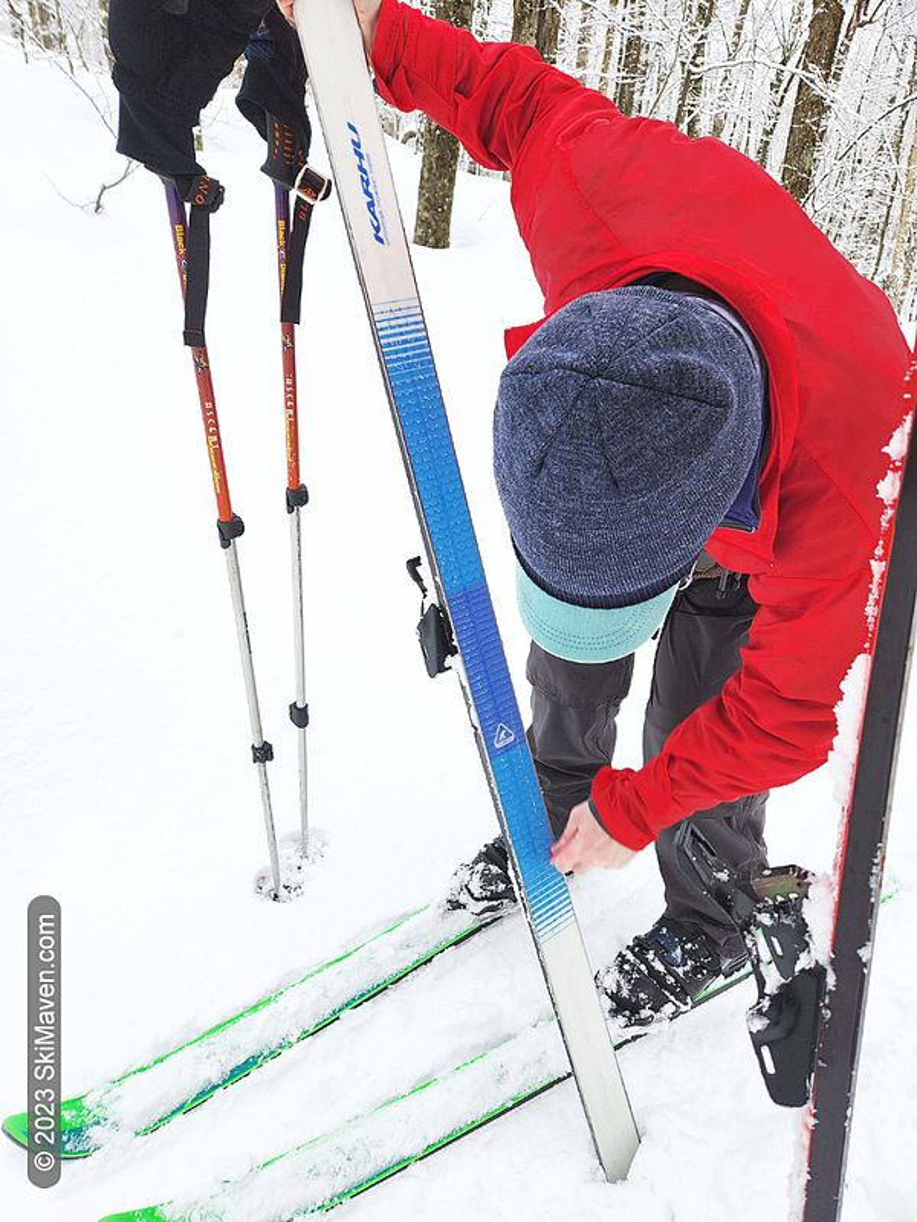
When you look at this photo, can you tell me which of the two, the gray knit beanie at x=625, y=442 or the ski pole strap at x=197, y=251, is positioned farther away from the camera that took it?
The ski pole strap
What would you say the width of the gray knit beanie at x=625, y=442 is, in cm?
Roughly 20.7 cm
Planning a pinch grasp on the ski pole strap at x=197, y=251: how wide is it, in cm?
Roughly 2.6 cm
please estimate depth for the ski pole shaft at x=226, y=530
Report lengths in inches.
Roughly 54.4 in
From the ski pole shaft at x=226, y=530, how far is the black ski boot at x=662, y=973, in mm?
Roughly 889 mm
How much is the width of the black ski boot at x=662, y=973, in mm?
Roughly 128 mm
